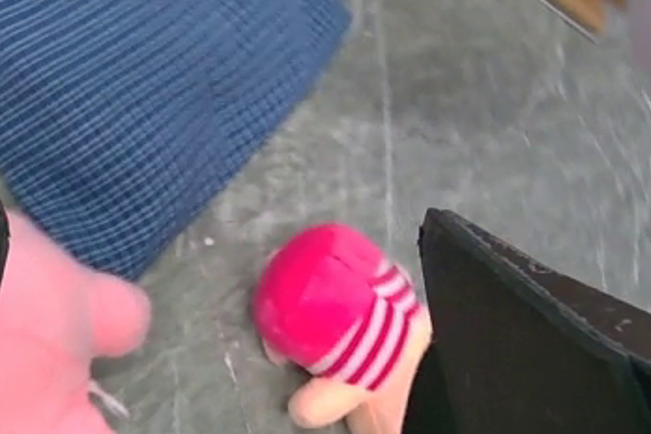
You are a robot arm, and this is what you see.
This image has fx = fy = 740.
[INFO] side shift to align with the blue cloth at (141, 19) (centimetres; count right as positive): -5.3
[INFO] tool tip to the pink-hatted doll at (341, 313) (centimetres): 25.6
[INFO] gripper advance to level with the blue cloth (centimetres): 23.2
